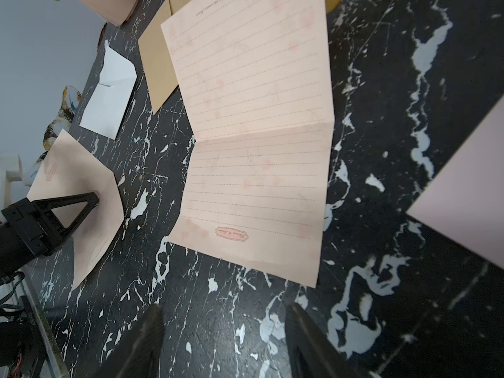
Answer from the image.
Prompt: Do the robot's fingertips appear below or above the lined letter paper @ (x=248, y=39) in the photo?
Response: The robot's fingertips appear below the lined letter paper @ (x=248, y=39) in the photo.

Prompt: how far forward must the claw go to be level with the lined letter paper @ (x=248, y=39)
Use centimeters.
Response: Looks like 12.9 cm.

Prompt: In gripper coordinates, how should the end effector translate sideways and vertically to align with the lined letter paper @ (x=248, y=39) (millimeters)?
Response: Go 16 mm right and 107 mm up.

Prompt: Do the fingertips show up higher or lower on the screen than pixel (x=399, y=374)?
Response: In the image, the fingertips appear higher than pixel (x=399, y=374).

